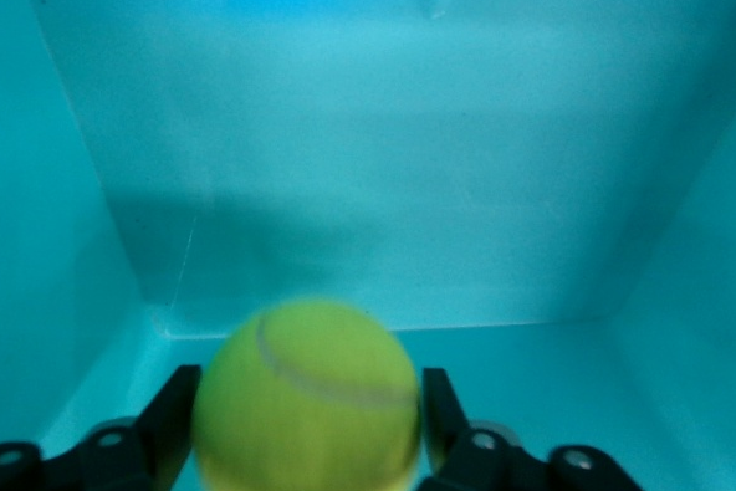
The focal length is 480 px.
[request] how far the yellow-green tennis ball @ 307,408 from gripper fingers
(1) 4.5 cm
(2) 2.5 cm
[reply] 1
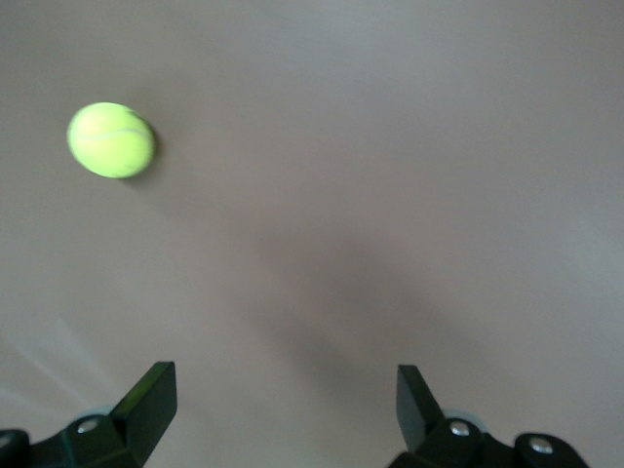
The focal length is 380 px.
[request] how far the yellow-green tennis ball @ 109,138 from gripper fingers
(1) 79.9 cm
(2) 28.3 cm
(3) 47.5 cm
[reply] 2
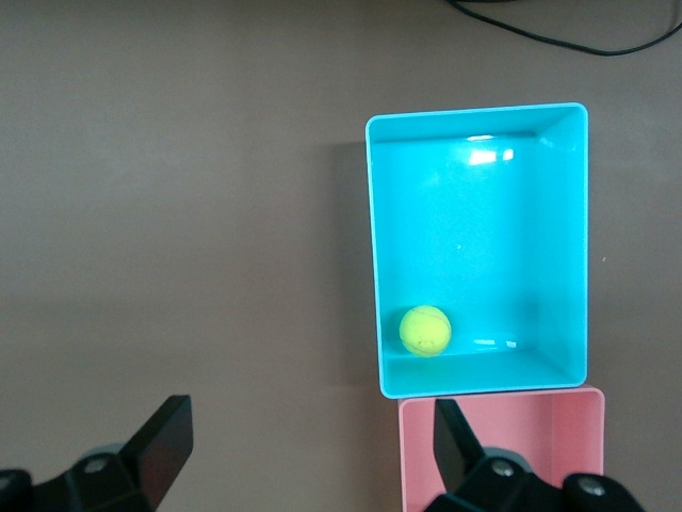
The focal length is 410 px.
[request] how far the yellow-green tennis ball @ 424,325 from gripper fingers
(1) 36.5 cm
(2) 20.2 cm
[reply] 1
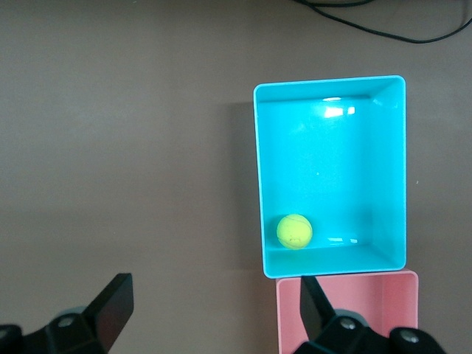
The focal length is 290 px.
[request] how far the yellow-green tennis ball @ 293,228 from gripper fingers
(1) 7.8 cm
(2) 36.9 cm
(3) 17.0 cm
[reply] 2
